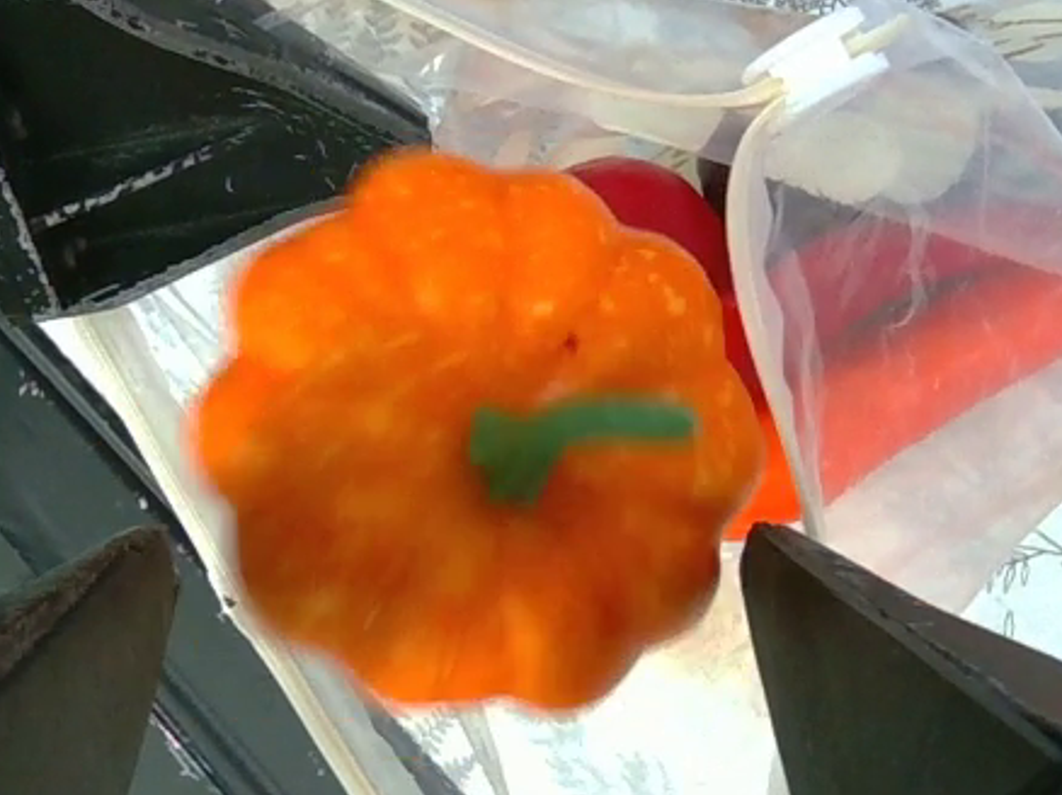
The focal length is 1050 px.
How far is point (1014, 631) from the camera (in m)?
0.325
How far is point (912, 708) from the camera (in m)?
0.093
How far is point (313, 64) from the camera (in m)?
0.188
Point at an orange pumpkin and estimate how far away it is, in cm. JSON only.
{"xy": [481, 456], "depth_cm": 13.8}
